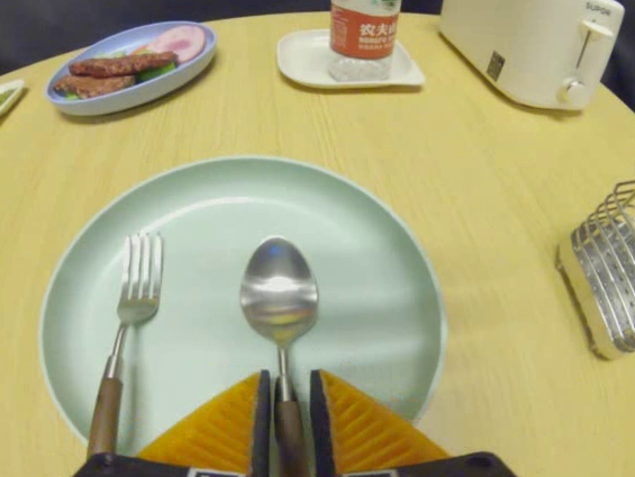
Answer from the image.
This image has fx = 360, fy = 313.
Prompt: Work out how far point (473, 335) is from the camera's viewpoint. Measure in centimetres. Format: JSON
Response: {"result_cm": 18.6}

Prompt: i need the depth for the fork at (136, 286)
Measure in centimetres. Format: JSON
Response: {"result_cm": 18.7}

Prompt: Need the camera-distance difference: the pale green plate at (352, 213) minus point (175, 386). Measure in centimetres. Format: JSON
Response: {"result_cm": 4.9}

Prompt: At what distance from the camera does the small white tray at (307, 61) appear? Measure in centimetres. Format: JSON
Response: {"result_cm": 34.7}

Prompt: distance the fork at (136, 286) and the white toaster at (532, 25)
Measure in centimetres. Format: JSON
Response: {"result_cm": 39.5}

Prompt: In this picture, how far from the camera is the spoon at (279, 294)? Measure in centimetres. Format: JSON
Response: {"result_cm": 18.2}

